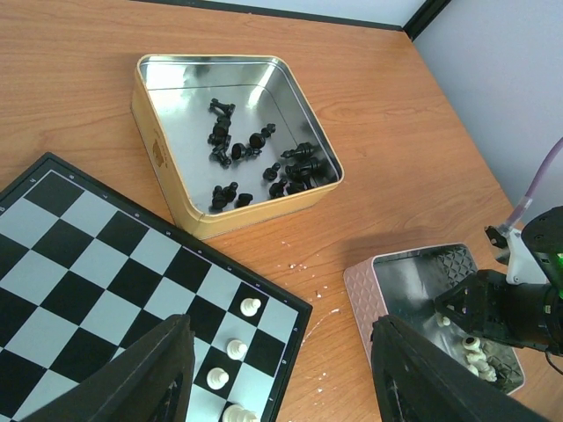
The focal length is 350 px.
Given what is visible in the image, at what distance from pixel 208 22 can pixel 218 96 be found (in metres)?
0.136

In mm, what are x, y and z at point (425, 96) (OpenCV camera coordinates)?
(278, -219, 648)

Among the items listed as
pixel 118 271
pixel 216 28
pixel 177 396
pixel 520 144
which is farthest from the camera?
pixel 520 144

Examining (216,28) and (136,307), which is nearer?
(136,307)

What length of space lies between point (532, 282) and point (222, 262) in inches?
12.22

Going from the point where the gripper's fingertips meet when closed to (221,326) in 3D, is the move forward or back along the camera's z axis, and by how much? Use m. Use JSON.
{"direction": "forward", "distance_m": 0.202}

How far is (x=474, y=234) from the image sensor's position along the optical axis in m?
0.539

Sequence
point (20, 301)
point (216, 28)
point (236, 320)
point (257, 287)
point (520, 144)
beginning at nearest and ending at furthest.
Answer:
point (20, 301)
point (236, 320)
point (257, 287)
point (216, 28)
point (520, 144)

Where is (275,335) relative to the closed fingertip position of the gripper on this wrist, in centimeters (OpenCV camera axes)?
(-0.4, 7.9, 22.1)

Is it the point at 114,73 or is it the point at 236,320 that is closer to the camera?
the point at 236,320

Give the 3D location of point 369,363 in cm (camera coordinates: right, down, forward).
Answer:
(9.5, 16.0, 36.2)

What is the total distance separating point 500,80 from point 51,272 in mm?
783

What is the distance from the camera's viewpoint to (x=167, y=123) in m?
0.376

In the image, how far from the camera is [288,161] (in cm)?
42.9

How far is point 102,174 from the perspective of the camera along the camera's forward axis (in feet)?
1.064

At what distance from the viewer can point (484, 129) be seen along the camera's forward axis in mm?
700

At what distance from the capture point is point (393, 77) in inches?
24.66

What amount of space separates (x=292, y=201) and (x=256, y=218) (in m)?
0.041

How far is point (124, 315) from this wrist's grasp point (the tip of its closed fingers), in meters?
0.218

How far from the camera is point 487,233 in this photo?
38.6 centimetres

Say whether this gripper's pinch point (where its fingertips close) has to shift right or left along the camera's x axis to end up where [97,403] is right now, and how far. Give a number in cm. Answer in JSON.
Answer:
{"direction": "left", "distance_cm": 3.0}

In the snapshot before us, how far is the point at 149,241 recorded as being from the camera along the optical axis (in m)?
0.302

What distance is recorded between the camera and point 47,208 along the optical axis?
0.277 metres

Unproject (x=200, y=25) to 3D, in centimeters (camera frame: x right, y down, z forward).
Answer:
(-10.7, -25.5, 46.6)

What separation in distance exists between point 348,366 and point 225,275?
16.0 centimetres

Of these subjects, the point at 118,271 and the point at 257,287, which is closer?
the point at 118,271

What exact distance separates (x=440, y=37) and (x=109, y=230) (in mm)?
772
